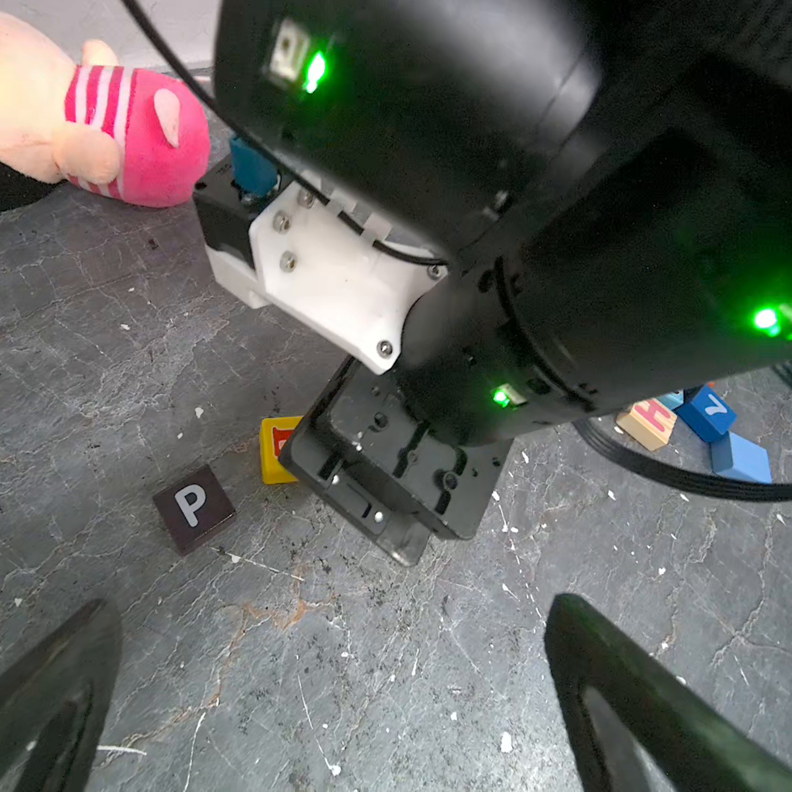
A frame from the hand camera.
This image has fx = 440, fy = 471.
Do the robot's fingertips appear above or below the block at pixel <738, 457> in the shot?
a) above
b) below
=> b) below
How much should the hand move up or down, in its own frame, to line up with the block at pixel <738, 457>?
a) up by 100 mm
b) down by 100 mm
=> b) down by 100 mm
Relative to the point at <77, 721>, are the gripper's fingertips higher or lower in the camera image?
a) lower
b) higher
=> b) higher
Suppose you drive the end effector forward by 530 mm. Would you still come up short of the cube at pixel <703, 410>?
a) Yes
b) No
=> b) No
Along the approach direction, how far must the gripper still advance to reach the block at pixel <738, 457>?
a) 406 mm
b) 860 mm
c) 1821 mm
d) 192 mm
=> d) 192 mm
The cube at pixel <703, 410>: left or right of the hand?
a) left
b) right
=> b) right
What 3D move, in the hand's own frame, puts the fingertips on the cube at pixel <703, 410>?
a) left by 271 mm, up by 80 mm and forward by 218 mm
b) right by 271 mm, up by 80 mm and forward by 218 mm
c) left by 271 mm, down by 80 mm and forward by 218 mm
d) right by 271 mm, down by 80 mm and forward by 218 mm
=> d) right by 271 mm, down by 80 mm and forward by 218 mm
